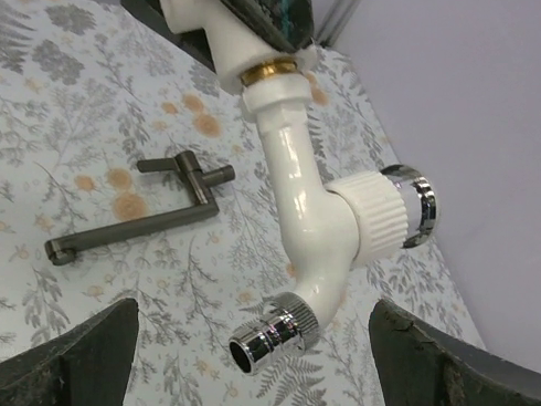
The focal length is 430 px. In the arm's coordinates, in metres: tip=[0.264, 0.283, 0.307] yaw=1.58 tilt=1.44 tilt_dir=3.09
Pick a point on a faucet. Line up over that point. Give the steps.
Faucet: pixel (345, 224)
Going straight down, the gripper lands at: (251, 311)
Error right in the picture: about 0.026 m
Error up in the picture: about 0.030 m
Picture right, in the arm's axes = (cos(yaw), sin(yaw)) = (cos(1.58), sin(1.58)) = (-0.009, 1.000)
Picture up, in the arm's axes = (-sin(yaw), cos(yaw)) = (-1.000, -0.009)
Move = error right * picture right + error up * picture up = 0.026 * (-0.009, 1.000) + 0.030 * (-1.000, -0.009) = (-0.030, 0.026) m
New position = tip + move = (0.264, 0.283) + (-0.030, 0.026) = (0.234, 0.309) m
Length of the move = sqrt((-0.030)^2 + 0.026^2) = 0.040 m
Already lined up (within 0.02 m)? 0.040 >= 0.02, so no
